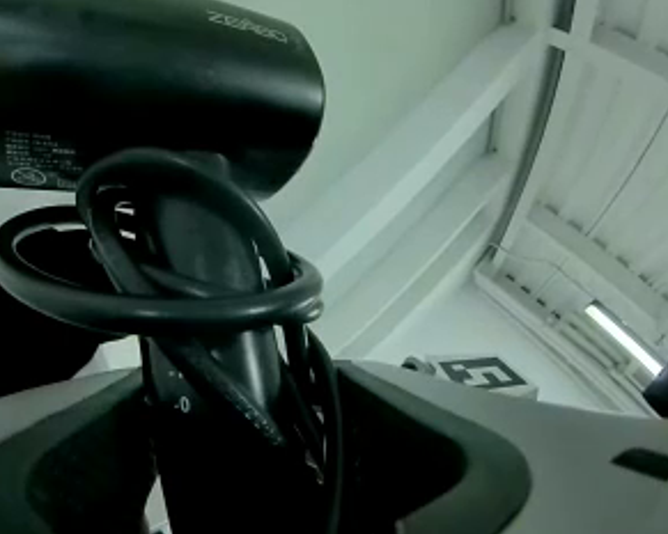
Prompt: So is point (538, 312) further from the camera than 7.7 metres, would you say? Write 1 for yes and 0 for no.
Response: 0

Prompt: Is it more than 1 metre from the camera to point (524, 127)? Write 1 for yes and 0 for no.
Response: 1

Prompt: Point to the black hair dryer. It may not be in the frame, in which case answer "None".
Response: (115, 83)

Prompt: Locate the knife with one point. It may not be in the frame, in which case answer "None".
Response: None

